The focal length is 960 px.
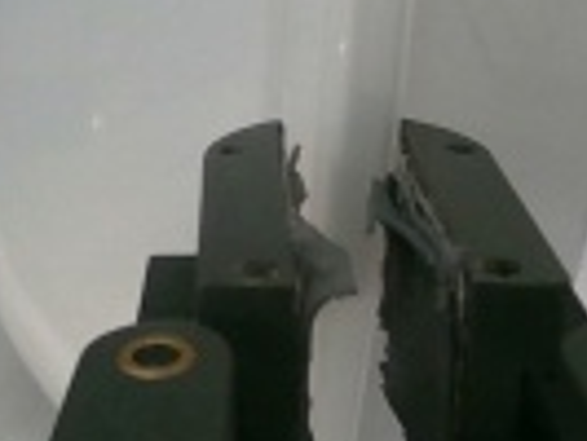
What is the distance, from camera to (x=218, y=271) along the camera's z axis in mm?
75

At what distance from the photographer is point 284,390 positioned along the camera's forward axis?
0.075m

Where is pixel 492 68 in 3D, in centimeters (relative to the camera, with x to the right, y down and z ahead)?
(2.6, -2.0, 12.5)

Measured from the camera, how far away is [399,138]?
0.330 ft

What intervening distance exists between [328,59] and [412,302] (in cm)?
2.6

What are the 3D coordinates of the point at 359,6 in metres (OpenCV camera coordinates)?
(0.007, -0.021, 0.095)

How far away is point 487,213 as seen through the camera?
0.274 ft

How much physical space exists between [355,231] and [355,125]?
12mm

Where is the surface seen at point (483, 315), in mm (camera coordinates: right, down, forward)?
(14, 7, 74)

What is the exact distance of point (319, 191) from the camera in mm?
103

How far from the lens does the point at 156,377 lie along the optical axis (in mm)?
66

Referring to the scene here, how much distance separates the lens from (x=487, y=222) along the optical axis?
8.2 centimetres

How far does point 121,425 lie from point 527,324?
0.104ft

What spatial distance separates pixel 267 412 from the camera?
0.248ft

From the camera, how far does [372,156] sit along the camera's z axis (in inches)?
3.98
